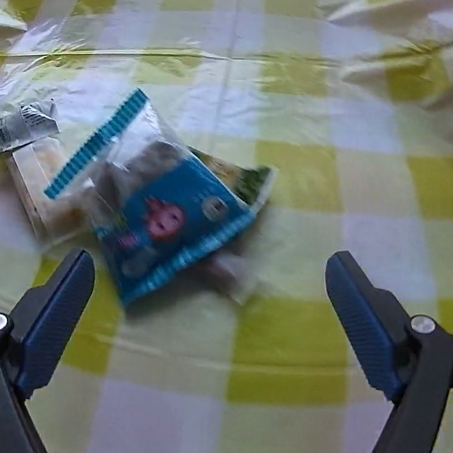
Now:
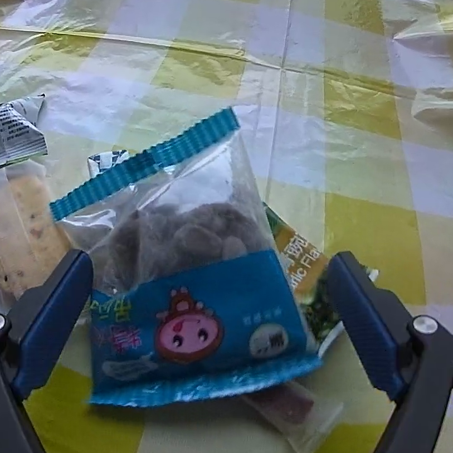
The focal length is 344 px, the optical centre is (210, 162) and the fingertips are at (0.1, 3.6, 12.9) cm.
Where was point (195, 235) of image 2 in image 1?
[146, 163]
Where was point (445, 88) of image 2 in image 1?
[369, 53]
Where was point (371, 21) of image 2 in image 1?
[306, 9]
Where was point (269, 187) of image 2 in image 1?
[214, 140]
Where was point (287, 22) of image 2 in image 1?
[234, 21]
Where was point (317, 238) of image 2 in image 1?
[247, 164]
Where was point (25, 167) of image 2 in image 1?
[45, 142]
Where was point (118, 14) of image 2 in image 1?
[103, 34]
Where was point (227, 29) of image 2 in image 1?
[187, 34]
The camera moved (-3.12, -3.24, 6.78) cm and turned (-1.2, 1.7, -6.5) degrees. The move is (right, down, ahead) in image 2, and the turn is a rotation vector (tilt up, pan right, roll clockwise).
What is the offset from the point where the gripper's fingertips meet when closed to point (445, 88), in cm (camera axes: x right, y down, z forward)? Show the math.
Match in image 1: (369, 53)
Lens distortion: too large to triangulate
Depth by eye ≈ 21.4 cm
Right of the camera ≈ 17.9 cm
Down from the camera ≈ -5.6 cm
Offset = (right, down, depth) - fingertips = (17.9, -5.6, 21.4) - (0.1, 3.6, 12.9) = (17.8, -9.2, 8.5) cm
Between the fingers? no
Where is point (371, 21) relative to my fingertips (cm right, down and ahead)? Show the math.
Match in image 1: (306, 9)
Lens distortion: too large to triangulate
Depth by eye ≈ 25.7 cm
Right of the camera ≈ 14.0 cm
Down from the camera ≈ -12.3 cm
Offset = (right, down, depth) - fingertips = (14.0, -12.3, 25.7) - (0.1, 3.6, 12.9) = (13.9, -15.9, 12.8) cm
Between the fingers? no
